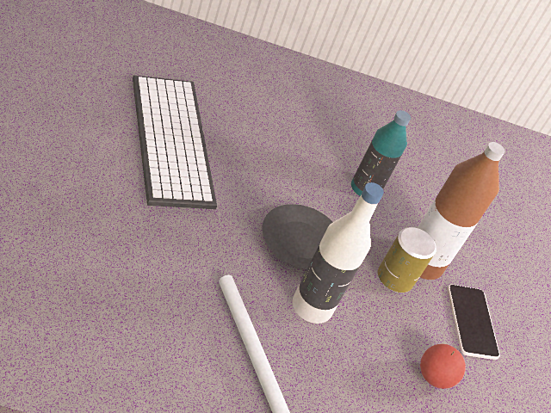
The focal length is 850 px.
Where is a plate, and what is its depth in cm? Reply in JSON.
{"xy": [294, 232], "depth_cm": 161.0}
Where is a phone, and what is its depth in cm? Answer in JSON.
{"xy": [473, 322], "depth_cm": 158.0}
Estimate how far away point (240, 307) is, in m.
1.42
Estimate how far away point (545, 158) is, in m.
2.02
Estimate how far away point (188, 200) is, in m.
1.57
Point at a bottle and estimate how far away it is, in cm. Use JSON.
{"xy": [382, 153], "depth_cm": 165.6}
